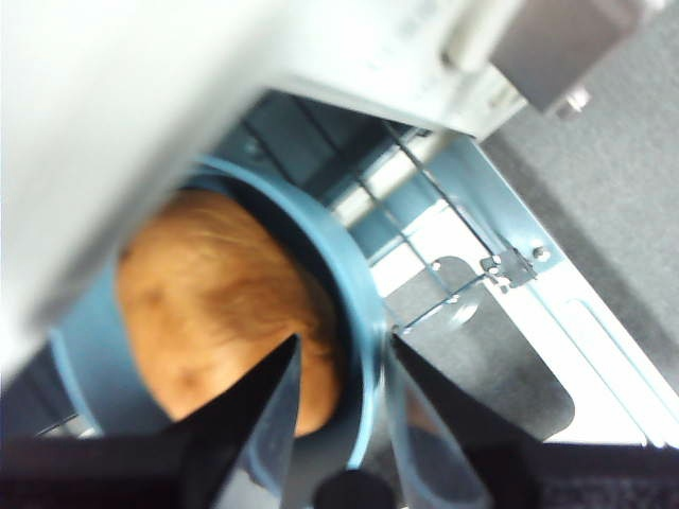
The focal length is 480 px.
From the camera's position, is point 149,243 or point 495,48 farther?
point 149,243

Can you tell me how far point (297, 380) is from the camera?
0.118 m

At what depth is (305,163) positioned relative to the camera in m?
0.238

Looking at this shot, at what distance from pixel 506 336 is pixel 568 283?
65mm

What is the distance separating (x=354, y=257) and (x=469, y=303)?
0.125 metres

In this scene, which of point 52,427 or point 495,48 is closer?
point 495,48

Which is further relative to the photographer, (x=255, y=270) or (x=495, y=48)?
(x=255, y=270)

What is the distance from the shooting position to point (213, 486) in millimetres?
64

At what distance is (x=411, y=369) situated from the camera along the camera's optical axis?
107 mm

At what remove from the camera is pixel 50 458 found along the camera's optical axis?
0.054m

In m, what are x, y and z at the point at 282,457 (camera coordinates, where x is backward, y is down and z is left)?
(-0.106, 0.045, 0.014)

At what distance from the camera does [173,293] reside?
13.5cm

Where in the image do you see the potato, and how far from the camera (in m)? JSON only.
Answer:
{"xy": [218, 306], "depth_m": 0.134}

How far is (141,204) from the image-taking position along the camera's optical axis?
0.216 ft

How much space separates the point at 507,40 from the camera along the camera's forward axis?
86 millimetres

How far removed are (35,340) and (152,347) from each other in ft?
0.181

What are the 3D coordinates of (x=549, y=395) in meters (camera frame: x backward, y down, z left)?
(-0.248, 0.073, -0.104)

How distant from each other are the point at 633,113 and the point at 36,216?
23.2 centimetres
